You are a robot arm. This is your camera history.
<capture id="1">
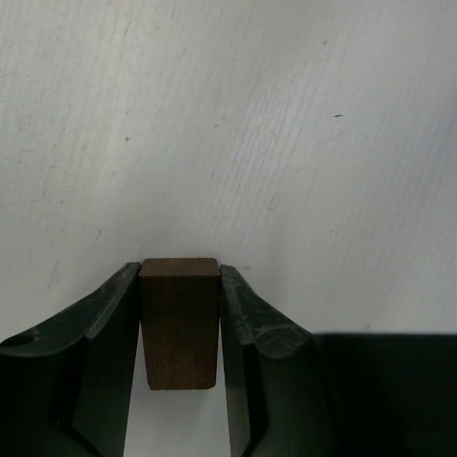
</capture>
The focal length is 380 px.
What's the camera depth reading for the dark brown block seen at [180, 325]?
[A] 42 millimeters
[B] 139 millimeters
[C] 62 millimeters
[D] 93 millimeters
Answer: B
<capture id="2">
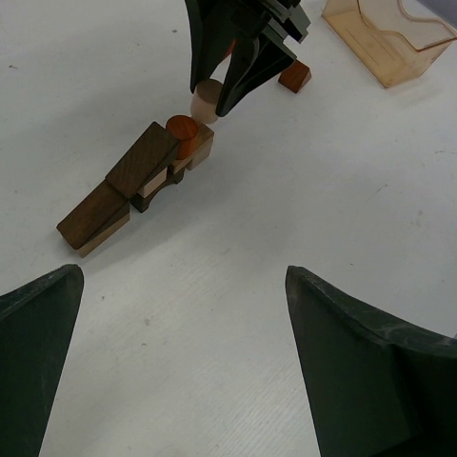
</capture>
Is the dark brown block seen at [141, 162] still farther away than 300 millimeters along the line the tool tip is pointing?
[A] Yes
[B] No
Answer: B
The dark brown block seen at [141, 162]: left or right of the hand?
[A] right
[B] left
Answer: B
